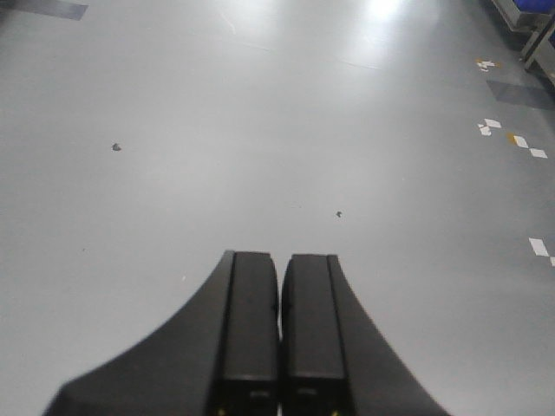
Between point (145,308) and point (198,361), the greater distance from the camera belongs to point (145,308).
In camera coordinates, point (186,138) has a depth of 145 cm.
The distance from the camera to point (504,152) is 183 cm.
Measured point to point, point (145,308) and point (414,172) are 109 cm apart.
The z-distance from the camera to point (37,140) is 132 cm.
